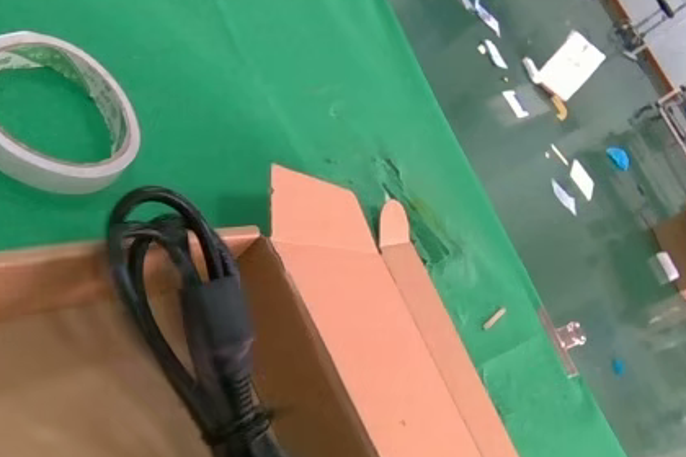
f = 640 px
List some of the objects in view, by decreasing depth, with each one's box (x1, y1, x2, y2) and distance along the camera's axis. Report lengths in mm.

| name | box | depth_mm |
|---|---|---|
| blue plastic scrap | [606, 147, 630, 171] | 4641 |
| white paper sheet | [570, 160, 595, 201] | 3846 |
| white paper sheet | [536, 31, 606, 101] | 3687 |

